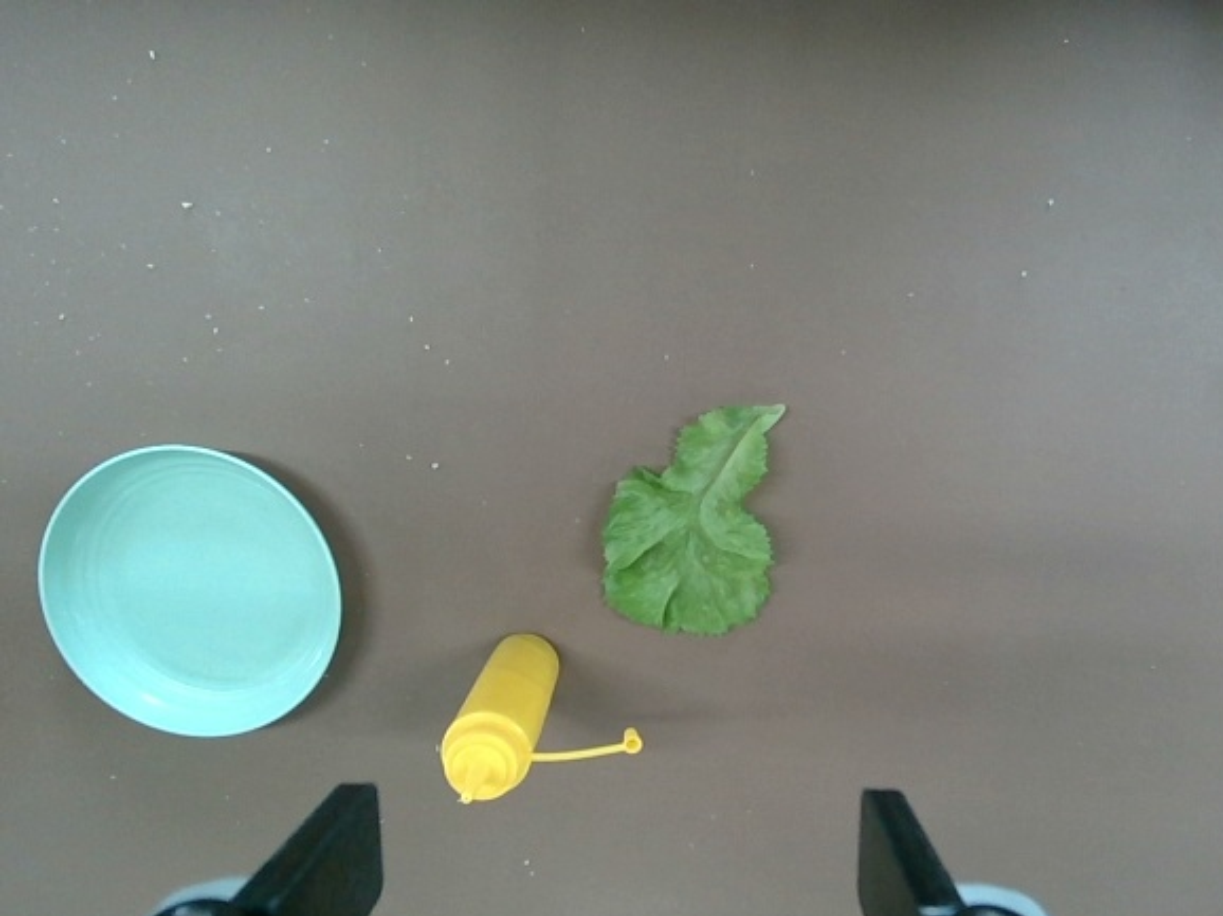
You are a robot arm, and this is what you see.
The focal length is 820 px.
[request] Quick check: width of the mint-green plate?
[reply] I'd estimate 19.8 cm.
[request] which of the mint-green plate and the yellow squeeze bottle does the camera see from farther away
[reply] The mint-green plate is farther.
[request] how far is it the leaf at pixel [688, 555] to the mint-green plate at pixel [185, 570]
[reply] They're about 34.2 cm apart.
